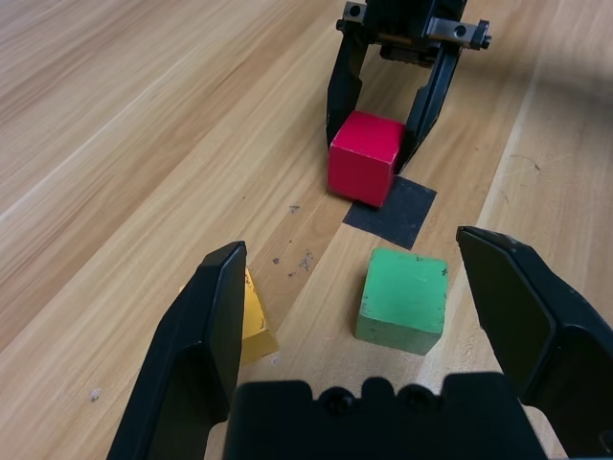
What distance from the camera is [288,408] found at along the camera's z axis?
0.059 metres

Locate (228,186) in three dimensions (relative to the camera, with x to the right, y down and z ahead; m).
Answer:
(-0.057, -0.032, 0.282)

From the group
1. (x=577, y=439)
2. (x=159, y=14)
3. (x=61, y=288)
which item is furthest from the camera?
(x=159, y=14)

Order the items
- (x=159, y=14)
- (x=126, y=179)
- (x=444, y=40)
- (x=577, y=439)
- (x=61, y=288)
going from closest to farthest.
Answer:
1. (x=577, y=439)
2. (x=444, y=40)
3. (x=61, y=288)
4. (x=126, y=179)
5. (x=159, y=14)

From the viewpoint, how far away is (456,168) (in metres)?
0.279

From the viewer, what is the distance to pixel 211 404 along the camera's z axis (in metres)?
0.086

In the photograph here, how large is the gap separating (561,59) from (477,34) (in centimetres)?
20.1

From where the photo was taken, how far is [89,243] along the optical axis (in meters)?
0.261

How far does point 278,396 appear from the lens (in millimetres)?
62

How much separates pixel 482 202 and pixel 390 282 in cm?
11.5

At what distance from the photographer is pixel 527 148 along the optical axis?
286 mm

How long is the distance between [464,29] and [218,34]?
268 mm

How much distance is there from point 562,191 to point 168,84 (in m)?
0.336

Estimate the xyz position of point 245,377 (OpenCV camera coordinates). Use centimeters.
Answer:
(-3.3, 8.2, 21.0)

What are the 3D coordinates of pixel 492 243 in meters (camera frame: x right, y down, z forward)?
(0.051, 0.004, 0.103)

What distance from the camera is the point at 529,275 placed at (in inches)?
3.46

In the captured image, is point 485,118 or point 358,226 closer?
point 358,226

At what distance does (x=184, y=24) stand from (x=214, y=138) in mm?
176

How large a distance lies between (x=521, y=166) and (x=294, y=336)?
20.6 centimetres

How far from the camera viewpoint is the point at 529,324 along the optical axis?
0.278 feet

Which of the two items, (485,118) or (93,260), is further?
(485,118)

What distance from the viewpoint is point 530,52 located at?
1.126 ft

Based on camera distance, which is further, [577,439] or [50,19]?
[50,19]
